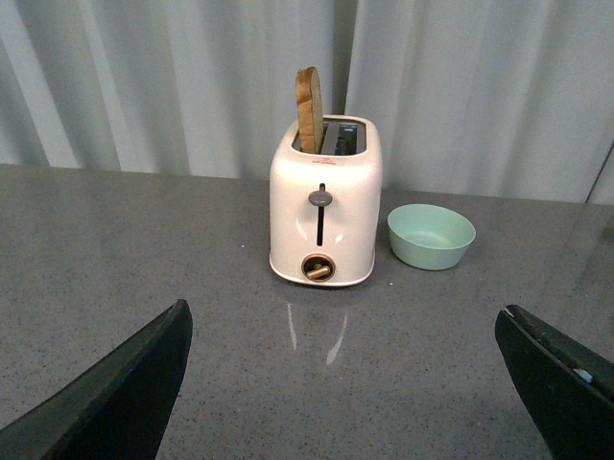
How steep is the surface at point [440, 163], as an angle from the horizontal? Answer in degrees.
Roughly 83 deg.
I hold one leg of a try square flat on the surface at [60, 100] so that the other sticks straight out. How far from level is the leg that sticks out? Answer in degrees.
Roughly 4 deg.
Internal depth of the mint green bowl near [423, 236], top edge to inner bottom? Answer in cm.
Roughly 4.2 centimeters.
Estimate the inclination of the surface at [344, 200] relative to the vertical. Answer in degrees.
Roughly 4 deg.
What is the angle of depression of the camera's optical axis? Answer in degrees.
Roughly 30 deg.
